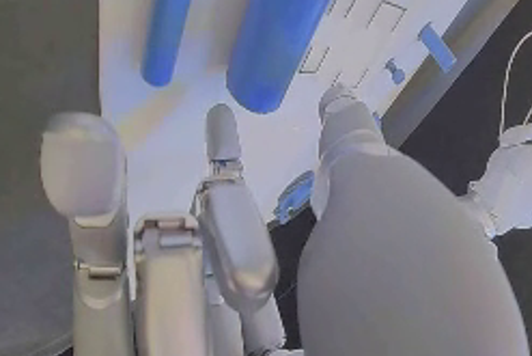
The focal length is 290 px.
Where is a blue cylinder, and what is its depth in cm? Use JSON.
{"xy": [289, 1], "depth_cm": 10.8}
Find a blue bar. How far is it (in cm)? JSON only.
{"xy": [429, 35], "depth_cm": 25.5}
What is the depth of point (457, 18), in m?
0.34
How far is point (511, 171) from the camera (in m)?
0.30
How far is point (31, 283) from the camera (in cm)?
16.4
